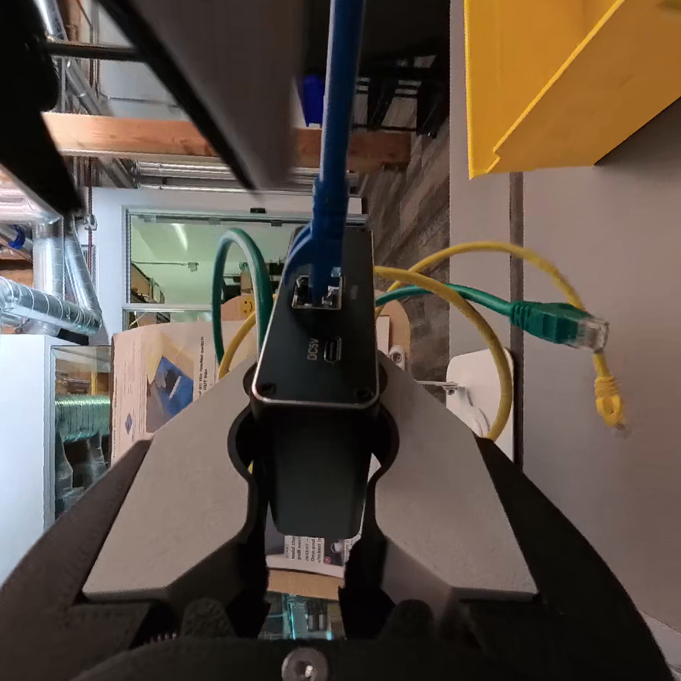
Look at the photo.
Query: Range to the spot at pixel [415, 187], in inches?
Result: It's about 116.1 in away.
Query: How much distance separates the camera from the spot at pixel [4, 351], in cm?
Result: 240.8 cm from the camera.
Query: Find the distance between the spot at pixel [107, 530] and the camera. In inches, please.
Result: Its depth is about 2.6 in.
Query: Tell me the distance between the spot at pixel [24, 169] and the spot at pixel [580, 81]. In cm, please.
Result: Estimated: 30.3 cm.
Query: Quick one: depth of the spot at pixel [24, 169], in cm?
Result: About 7.1 cm from the camera.
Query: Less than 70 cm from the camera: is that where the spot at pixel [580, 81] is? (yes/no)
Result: yes
